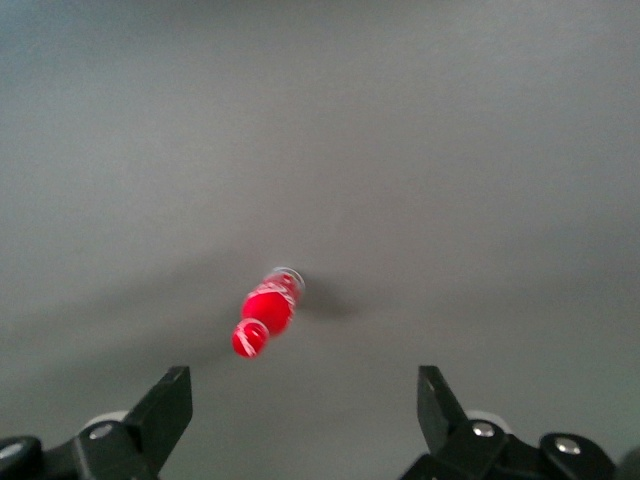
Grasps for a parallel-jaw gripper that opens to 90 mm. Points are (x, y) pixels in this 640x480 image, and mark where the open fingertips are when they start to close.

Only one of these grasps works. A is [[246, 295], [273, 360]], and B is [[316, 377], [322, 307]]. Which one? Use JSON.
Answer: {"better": "A", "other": "misses"}

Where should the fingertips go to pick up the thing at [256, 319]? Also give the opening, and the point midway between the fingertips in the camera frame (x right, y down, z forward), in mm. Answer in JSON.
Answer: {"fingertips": [[234, 309], [282, 337]], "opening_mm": 51, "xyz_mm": [-60, 76, 353]}

